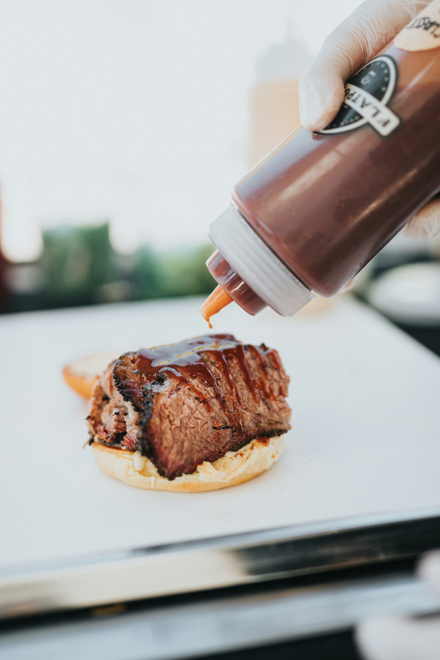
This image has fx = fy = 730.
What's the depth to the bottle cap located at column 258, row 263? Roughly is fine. roughly 36 cm
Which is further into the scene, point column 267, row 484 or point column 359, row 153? point column 267, row 484
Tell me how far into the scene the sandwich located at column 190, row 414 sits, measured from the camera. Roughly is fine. roughly 40 cm
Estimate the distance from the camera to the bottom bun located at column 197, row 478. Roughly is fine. roughly 41 cm
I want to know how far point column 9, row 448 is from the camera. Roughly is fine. roughly 47 cm
